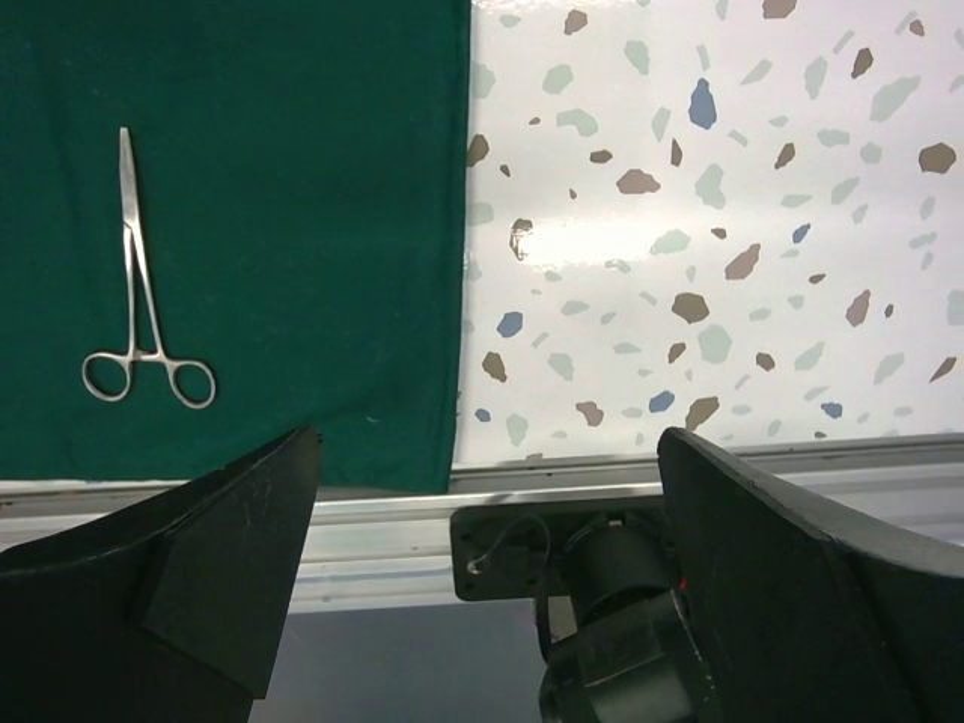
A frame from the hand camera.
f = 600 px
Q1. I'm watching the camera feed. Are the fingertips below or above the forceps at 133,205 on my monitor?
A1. Below

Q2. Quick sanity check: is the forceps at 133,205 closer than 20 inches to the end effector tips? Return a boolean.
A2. True

